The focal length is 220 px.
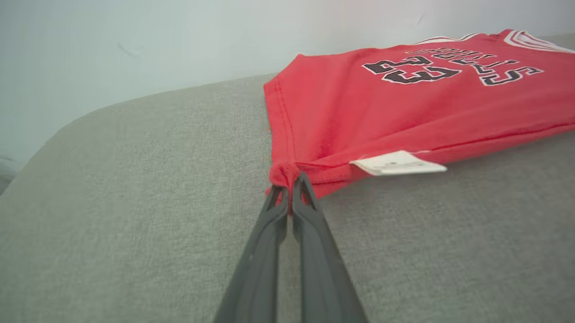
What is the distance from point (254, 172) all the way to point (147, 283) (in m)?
0.090

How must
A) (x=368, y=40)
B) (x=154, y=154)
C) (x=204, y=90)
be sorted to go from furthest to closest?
(x=368, y=40) > (x=204, y=90) > (x=154, y=154)

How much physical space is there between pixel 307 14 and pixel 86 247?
43.9 centimetres

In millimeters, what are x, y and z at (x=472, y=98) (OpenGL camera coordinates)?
(145, 44, -166)

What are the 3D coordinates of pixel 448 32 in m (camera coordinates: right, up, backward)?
(0.351, 0.266, -0.457)

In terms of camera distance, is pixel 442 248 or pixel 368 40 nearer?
pixel 442 248

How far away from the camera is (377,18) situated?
414 millimetres

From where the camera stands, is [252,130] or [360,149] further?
[252,130]

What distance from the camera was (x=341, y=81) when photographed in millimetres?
197

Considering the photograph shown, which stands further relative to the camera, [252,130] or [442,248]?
[252,130]

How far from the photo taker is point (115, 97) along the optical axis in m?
0.439

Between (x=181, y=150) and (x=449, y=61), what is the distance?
26.9cm

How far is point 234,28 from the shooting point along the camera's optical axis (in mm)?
388

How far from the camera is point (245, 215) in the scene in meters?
0.139

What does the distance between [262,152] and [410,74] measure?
0.498 feet

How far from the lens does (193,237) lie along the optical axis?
0.135 metres

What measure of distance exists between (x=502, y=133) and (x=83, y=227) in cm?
28.9

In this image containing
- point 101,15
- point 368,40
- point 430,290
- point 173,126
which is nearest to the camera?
point 430,290

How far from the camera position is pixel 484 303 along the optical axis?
0.315 ft

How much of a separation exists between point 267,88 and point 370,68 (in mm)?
105

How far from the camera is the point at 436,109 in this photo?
0.531 ft

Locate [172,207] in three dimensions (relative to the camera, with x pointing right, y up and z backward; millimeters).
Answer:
(-78, -36, -151)

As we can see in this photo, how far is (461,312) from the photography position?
0.095m
